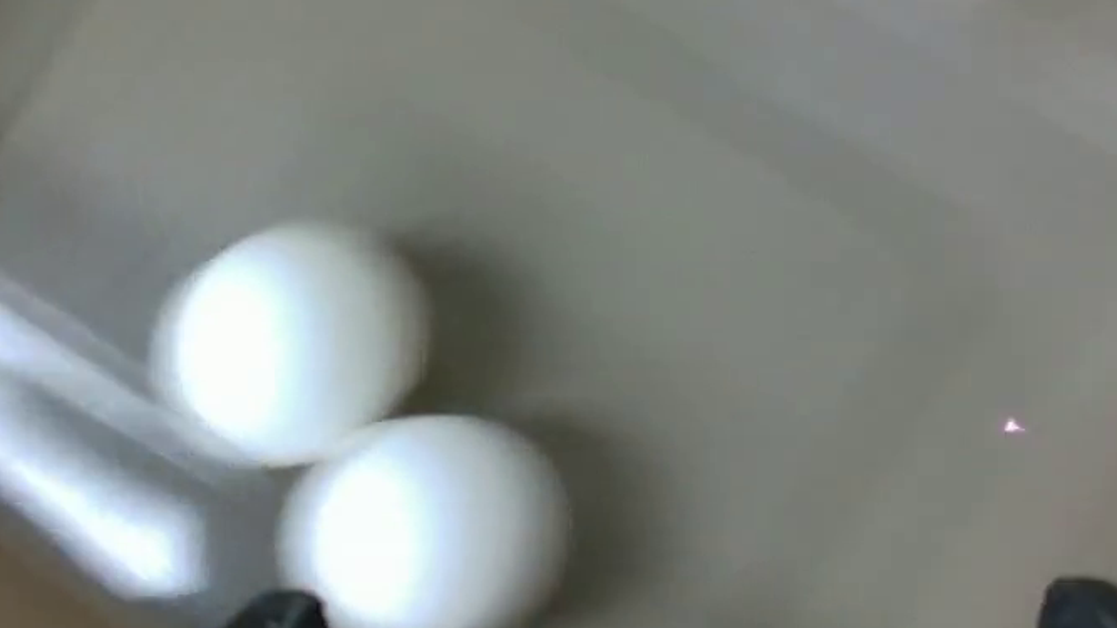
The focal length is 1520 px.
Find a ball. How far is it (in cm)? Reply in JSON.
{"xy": [287, 352], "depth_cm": 24.1}
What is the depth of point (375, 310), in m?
0.244
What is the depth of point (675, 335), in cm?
26.7
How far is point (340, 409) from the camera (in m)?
0.241
